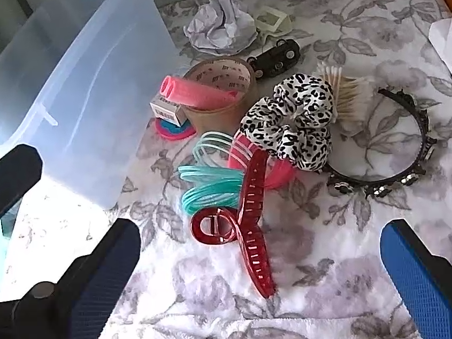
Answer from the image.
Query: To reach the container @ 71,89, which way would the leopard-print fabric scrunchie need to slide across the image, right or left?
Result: left
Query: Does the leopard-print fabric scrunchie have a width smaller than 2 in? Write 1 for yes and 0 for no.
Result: 0
